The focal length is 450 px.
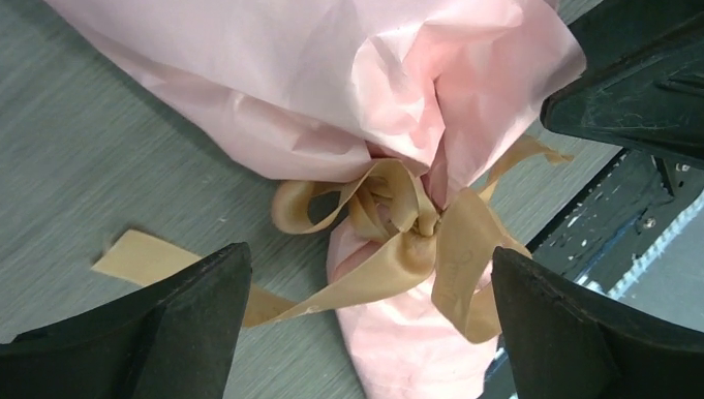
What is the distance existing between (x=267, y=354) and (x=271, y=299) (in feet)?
0.136

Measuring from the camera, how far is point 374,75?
149 mm

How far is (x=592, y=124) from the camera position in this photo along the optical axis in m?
0.149

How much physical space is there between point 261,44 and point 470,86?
3.39 inches

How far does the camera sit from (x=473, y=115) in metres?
0.182

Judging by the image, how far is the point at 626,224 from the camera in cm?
36.9

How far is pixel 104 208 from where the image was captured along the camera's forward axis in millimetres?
211

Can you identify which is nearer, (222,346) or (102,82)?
(222,346)

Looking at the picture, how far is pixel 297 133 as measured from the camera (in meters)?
0.182

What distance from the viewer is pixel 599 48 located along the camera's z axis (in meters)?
0.185

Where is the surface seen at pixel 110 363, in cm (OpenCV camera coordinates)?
(-3.8, 2.6, 7.3)

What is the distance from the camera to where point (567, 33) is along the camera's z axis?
150mm

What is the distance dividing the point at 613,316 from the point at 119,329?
0.291 ft

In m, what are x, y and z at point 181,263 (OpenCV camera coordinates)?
(-0.087, 0.032, 0.232)

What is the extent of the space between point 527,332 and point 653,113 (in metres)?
0.089

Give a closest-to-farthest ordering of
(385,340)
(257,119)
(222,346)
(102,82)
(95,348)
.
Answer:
(95,348)
(222,346)
(257,119)
(102,82)
(385,340)

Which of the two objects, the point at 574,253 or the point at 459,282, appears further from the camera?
the point at 574,253

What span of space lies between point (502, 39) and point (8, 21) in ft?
0.620

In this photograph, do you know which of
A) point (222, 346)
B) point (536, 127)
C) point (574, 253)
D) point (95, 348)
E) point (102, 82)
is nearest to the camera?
point (95, 348)

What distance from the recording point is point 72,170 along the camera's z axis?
20.1cm

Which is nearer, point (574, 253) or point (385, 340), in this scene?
point (385, 340)

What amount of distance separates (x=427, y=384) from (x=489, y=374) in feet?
0.375

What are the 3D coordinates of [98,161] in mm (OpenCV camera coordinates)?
(-112, -17, 204)
